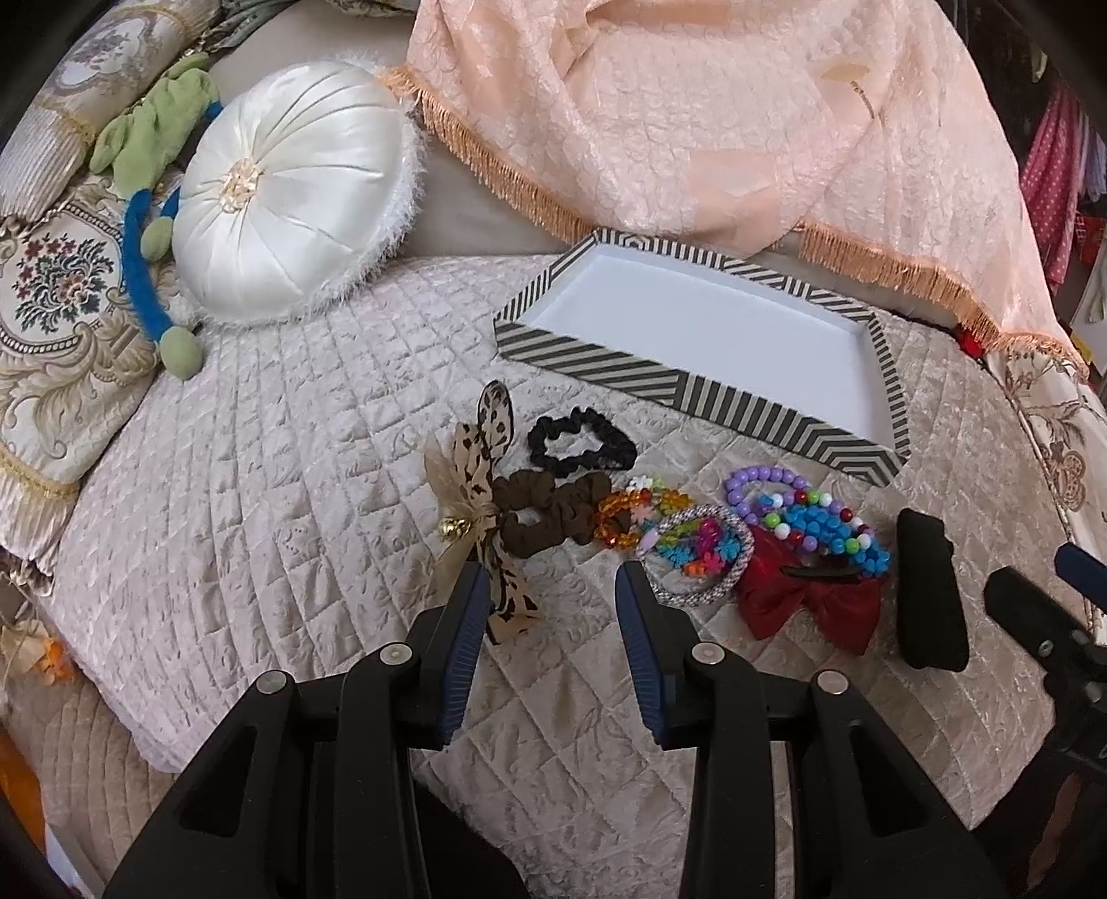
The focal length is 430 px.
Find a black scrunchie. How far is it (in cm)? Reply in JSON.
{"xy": [616, 453], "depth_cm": 25.7}
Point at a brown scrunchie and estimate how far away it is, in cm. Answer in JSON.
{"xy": [566, 507], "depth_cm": 22.2}
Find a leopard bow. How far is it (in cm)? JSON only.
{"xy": [459, 478], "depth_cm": 23.8}
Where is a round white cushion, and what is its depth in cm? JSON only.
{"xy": [297, 189], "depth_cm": 32.7}
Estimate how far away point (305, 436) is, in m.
0.294
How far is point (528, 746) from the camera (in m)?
0.166
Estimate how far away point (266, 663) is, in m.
0.187
